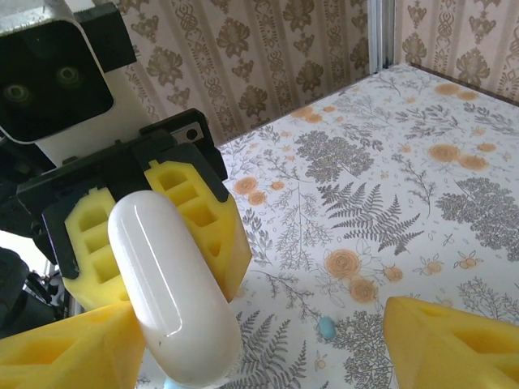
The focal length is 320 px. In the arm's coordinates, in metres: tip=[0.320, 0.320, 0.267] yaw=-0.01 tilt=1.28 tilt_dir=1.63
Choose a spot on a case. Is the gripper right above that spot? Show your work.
Case: pixel (170, 292)
Where the gripper would land: below the picture
Error right in the picture ~ -0.019 m
Error up in the picture ~ -0.003 m
Picture right, in the arm's axes = (cos(yaw), sin(yaw)) = (cos(-0.01), sin(-0.01)) = (1.000, -0.010)
Picture up, in the arm's axes = (-sin(yaw), cos(yaw)) = (0.010, 1.000)
Move = error right * picture right + error up * picture up = -0.019 * (1.000, -0.010) + (-0.003) * (0.010, 1.000) = (-0.019, -0.003) m
Target = tip + move = (0.320, 0.320) + (-0.019, -0.003) = (0.301, 0.317) m
Distance to move = sqrt((-0.019)**2 + (-0.003)**2) = 0.019 m
Lined up (within 0.02 m)? 0.019 < 0.02, so yes
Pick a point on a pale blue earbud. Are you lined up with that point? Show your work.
Pale blue earbud: pixel (327, 327)
Where the gripper would land: below the picture
Error right in the picture ~ 0.010 m
Error up in the picture ~ 0.102 m
Picture right, in the arm's axes = (cos(yaw), sin(yaw)) = (cos(-0.01), sin(-0.01)) = (1.000, -0.010)
Picture up, in the arm's axes = (-sin(yaw), cos(yaw)) = (0.010, 1.000)
Move = error right * picture right + error up * picture up = 0.010 * (1.000, -0.010) + 0.102 * (0.010, 1.000) = (0.011, 0.102) m
Target = tip + move = (0.320, 0.320) + (0.011, 0.102) = (0.331, 0.422) m
Distance to move = sqrt(0.011**2 + 0.102**2) = 0.103 m
Lined up (within 0.02 m)? 0.103 >= 0.02, so no
